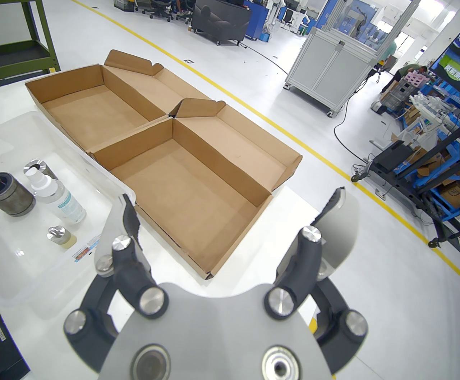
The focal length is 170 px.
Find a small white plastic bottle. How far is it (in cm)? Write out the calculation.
Pixel: (51, 193)
Edges: (46, 205), (63, 185)
Span in the image = √((63 − 46)² + (205 − 185)²) = 26 px
Real span ≈ 3.7 cm
Distance = focal length × real span / span in the image = 170 × 3.7 / 26 = 24.2 cm
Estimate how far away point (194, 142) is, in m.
0.445
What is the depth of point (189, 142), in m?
0.456
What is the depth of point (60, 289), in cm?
24.0
